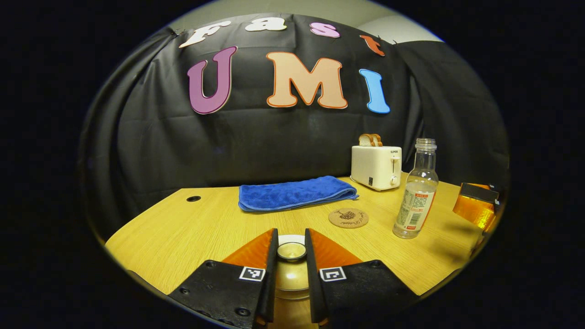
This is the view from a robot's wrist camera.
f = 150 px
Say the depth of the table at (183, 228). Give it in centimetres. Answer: 22.2 cm.
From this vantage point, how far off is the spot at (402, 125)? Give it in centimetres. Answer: 62.7 cm from the camera.
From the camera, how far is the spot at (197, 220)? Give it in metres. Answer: 0.268 m.
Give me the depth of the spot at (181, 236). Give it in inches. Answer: It's roughly 7.6 in from the lens.
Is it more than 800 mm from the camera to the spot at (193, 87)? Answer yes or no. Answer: no
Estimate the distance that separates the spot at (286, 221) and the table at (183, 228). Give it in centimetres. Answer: About 22.9 cm apart.
